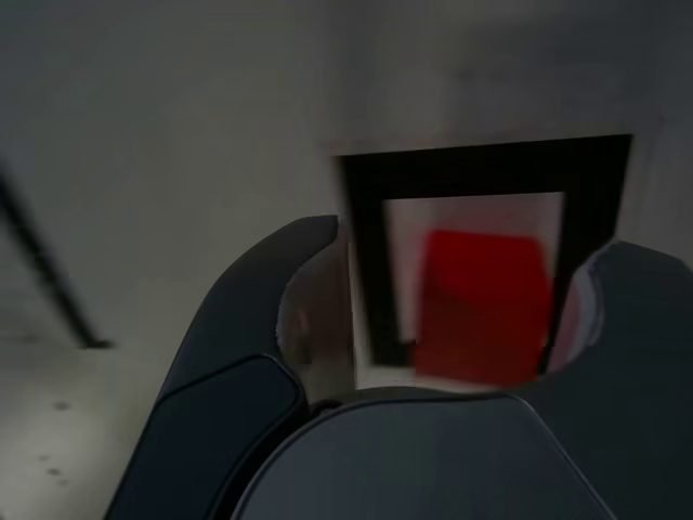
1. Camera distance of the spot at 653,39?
Around 12.0 cm.
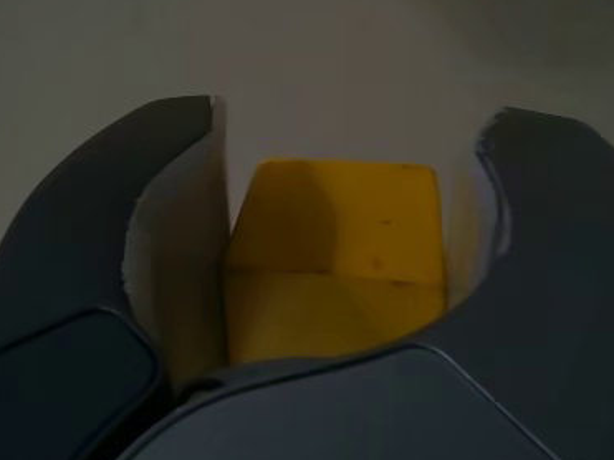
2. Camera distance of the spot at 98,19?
Around 20.2 cm.
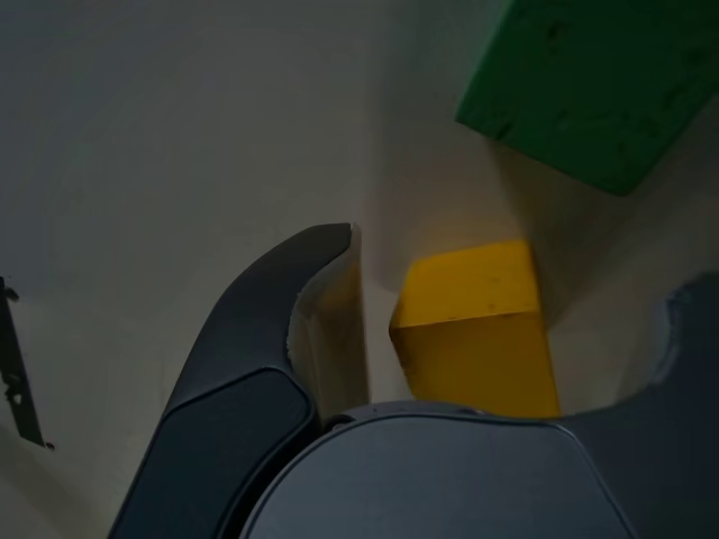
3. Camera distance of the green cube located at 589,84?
Around 8.7 cm.
